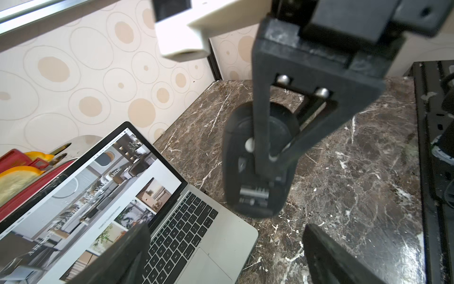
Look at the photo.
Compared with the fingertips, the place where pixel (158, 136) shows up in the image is higher.
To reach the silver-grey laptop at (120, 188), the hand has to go left.
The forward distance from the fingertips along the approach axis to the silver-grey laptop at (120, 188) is 185 mm.
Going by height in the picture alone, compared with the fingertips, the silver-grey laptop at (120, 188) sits higher.
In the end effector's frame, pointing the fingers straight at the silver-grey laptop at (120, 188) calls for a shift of 211 mm left and 136 mm down.
